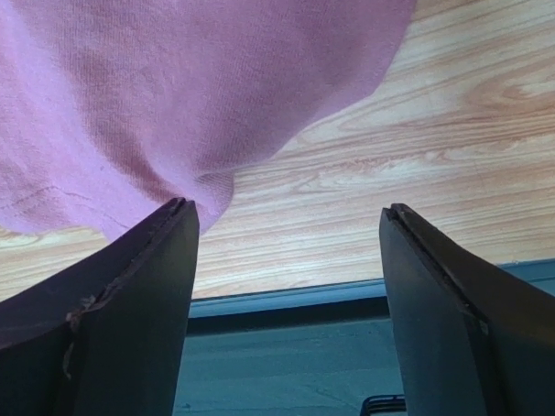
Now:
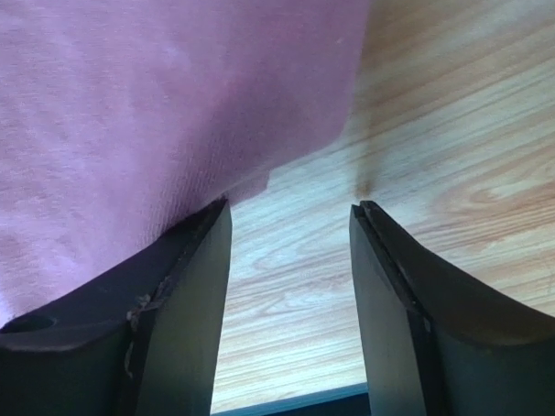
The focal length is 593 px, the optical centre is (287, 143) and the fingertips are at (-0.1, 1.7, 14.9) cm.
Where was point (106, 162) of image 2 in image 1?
out of view
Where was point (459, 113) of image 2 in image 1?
[506, 3]
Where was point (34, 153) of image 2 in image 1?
out of view
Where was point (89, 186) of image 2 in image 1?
[177, 23]
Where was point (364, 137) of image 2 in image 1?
[419, 17]
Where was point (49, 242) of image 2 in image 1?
[132, 72]
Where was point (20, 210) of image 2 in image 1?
[111, 39]
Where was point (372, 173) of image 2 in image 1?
[419, 55]
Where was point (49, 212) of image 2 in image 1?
[138, 43]
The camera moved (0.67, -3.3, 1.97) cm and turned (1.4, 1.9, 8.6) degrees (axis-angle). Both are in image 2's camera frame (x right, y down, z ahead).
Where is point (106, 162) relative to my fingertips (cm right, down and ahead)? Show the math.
Match in image 1: out of view, so can't triangulate
Estimated depth: about 14.1 cm
Right of the camera = (x - centre x) * depth / focal length = (106 - 287) * 14.1 / 593 = -4.3 cm
Down from the camera = (y - centre y) * depth / focal length = (162 - 143) * 14.1 / 593 = 0.5 cm
From the fingertips = (right, down, depth) - fingertips = (-4.3, 0.5, 14.1) - (-0.1, 1.7, 14.9) = (-4.2, -1.2, -0.8) cm
Between the fingers? maybe
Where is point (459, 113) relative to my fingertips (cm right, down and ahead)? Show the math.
Match in image 1: (506, 3)
Lens distortion: small
With the camera's turn undone = (506, 3) rotated by (-1.4, -1.9, -8.6) degrees = (461, -10)
Shift in y = -10 - 113 = -123 px
Pixels from centre = -10 - 143 = -153 px
Depth = (focal length * move down - pixels from centre * move ahead) / shift = (593 * (-3.3) - (-153) * 1.97) / (-123) = (-1956.9 - (-301.41)) / (-123) = -1655.49 / (-123) = 13.5 cm
Right of the camera = (x - centre x) * depth / focal length = (459 - 287) * 13.5 / 593 = 3.9 cm
Down from the camera = (y - centre y) * depth / focal length = (113 - 143) * 13.5 / 593 = -0.7 cm
From the fingertips = (right, down, depth) - fingertips = (3.9, -0.7, 13.5) - (-0.1, 1.7, 14.9) = (4.0, -2.4, -1.4) cm
Between the fingers? no
